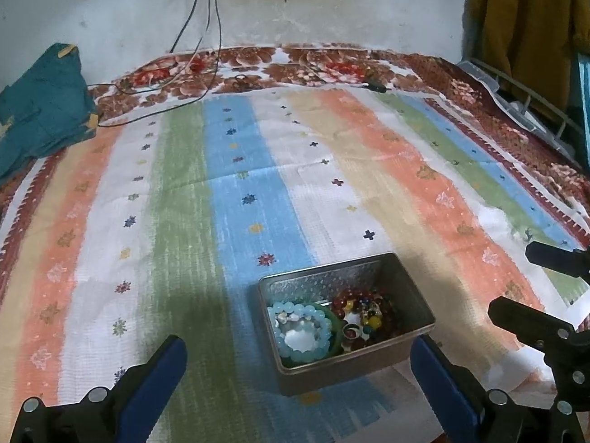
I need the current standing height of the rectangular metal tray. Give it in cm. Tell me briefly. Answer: It stands 6.3 centimetres high.
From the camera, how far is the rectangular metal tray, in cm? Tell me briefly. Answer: 28.1 centimetres.
